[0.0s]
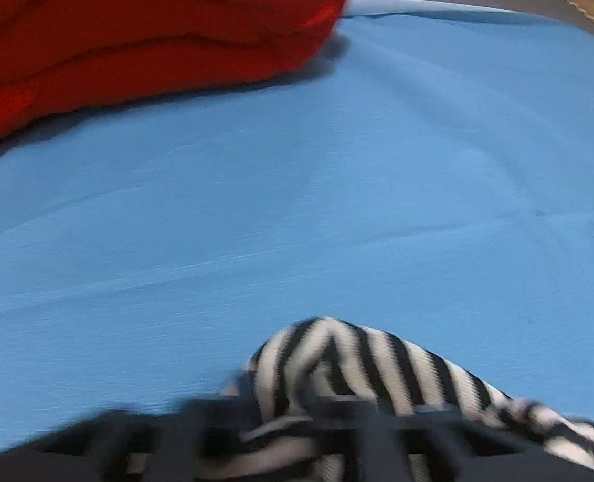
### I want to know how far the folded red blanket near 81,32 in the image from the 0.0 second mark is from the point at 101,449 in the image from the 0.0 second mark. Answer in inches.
10 in.

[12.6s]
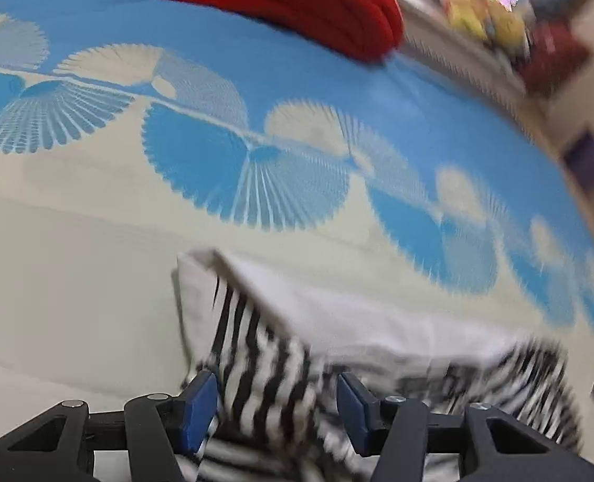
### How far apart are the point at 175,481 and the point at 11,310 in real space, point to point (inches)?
11 in.

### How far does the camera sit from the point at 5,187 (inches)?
12 in.

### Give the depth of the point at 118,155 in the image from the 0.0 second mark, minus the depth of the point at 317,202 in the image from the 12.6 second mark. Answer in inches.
-9 in.

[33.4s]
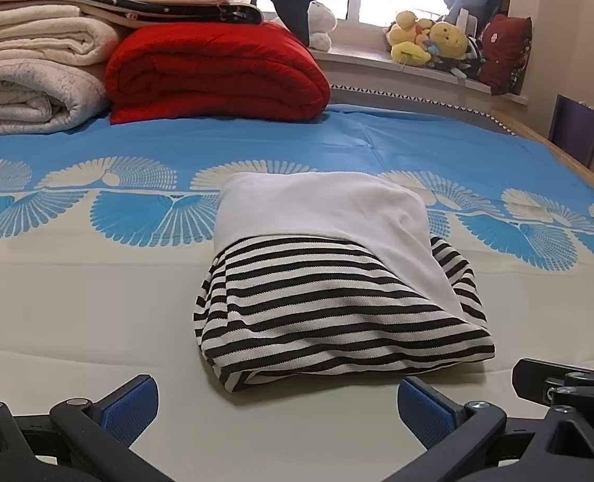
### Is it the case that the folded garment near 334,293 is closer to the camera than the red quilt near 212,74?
Yes.

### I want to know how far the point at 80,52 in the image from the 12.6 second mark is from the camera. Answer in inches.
18 in.

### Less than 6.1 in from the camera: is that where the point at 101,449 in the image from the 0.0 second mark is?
Yes.

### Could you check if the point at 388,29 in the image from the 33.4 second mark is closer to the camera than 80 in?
Yes.

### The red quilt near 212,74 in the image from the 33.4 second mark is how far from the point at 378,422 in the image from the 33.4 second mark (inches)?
34 in.

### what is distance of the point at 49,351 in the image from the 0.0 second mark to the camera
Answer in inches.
7 in.

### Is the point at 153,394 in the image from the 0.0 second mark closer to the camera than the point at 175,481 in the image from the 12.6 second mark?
No.

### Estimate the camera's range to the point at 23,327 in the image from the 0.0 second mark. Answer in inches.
7 in.

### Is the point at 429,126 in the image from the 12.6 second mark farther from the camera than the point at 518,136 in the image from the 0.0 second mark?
Yes.

